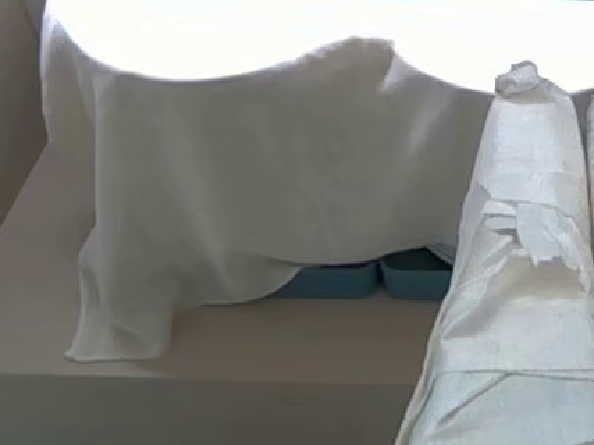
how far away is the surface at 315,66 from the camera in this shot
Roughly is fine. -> About 27 inches.
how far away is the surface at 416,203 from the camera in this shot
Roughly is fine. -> About 28 inches.
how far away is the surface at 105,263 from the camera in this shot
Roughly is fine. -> About 32 inches.
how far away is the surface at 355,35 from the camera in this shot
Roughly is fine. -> About 26 inches.
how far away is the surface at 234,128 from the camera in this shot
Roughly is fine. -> About 28 inches.
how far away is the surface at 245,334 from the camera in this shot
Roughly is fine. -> About 32 inches.
